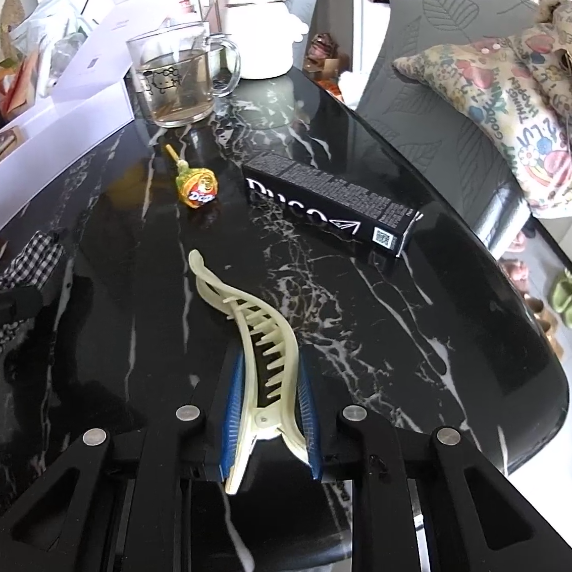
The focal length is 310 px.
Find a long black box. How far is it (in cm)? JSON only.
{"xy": [323, 196], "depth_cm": 17.5}
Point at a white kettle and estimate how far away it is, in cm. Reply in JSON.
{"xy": [259, 22], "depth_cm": 31.4}
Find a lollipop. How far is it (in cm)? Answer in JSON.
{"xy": [197, 187], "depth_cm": 19.4}
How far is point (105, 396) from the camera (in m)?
0.127
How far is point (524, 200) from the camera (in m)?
0.248
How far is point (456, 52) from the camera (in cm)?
24.1
